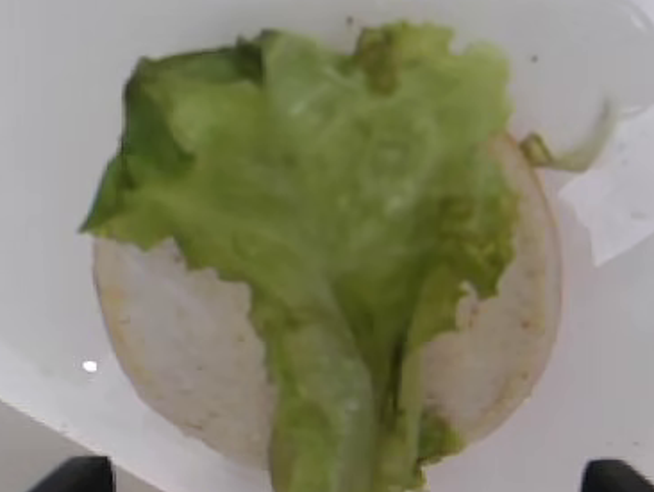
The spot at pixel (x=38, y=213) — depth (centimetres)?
18.5 centimetres or so.
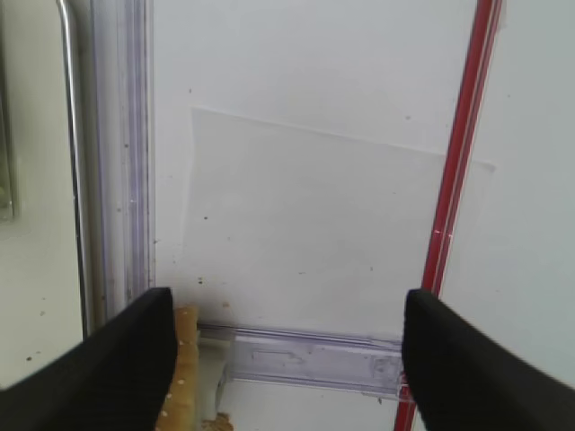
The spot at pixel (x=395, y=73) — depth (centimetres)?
21.5 centimetres or so.
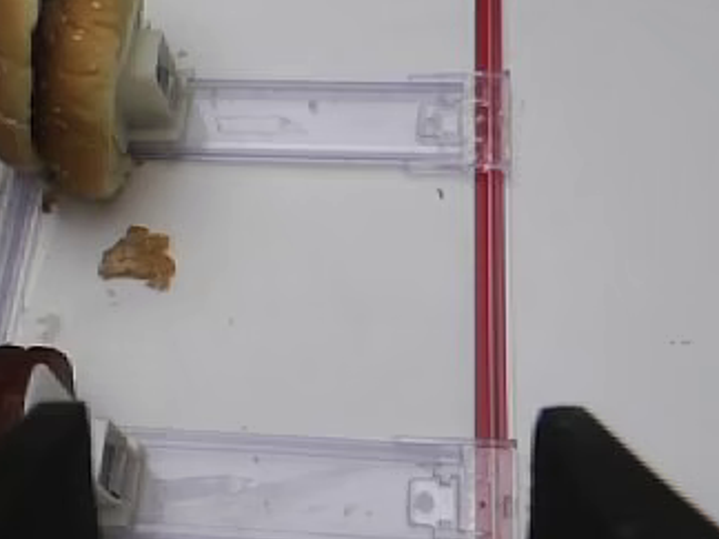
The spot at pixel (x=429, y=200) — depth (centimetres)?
37.4 centimetres or so.
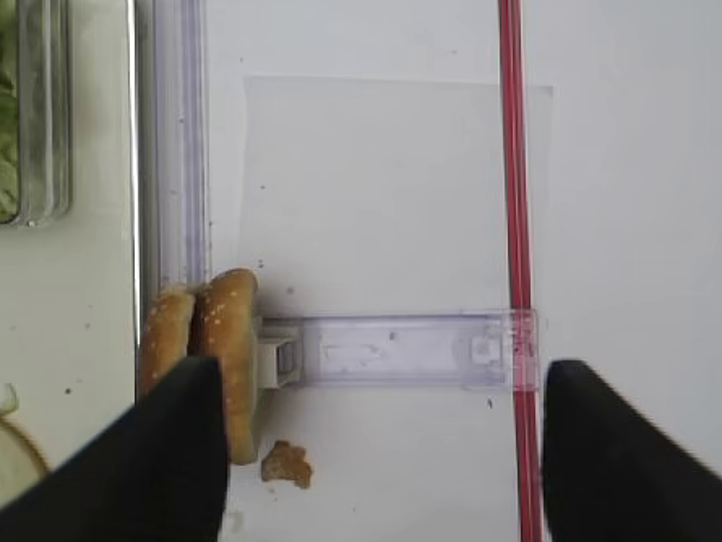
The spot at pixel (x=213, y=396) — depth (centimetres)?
11.0 centimetres or so.
